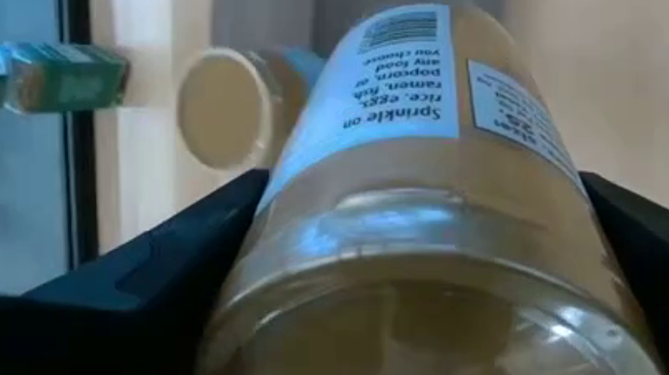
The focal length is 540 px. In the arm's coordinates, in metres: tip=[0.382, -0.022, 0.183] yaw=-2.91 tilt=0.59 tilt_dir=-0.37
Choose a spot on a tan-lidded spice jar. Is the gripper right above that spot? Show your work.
Tan-lidded spice jar: pixel (425, 287)
Going straight down, the gripper lands at: (565, 138)
Offset right in the picture ≈ 0.021 m (measured parallel to the ground, though from here the point appears left of the landing spot)
Offset up in the picture ≈ 0.000 m
Picture right, in the arm's axes = (cos(yaw), sin(yaw)) = (cos(-2.91), sin(-2.91)) = (-0.973, -0.230)
Picture up, in the arm's axes = (-sin(yaw), cos(yaw)) = (0.230, -0.973)
Move = offset right · picture right + offset up · picture up = 0.021 · (-0.973, -0.230) + 0.000 · (0.230, -0.973) = (-0.020, -0.005) m
New position = tip + move = (0.382, -0.022) + (-0.020, -0.005) = (0.362, -0.027) m
Distance to move = √((-0.020)² + (-0.005)²) = 0.021 m
Lined up (within 0.02 m)? 0.021 ≥ 0.02, so no
